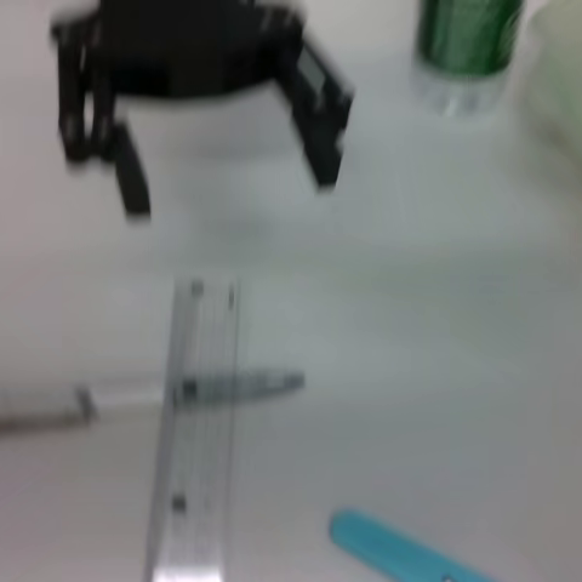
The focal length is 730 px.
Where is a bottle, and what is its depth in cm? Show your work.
Location: (464, 39)
Edge pixels: (416, 53), (510, 59)
Span in pixels = √((510 − 416)² + (59 − 53)²) = 94 px
Actual span ≈ 5.4 cm
Distance from the camera = focal length × actual span / span in pixels = 730 × 5.4 / 94 = 41.9 cm
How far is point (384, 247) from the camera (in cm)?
37.7
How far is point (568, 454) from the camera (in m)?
0.32
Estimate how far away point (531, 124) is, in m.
0.44
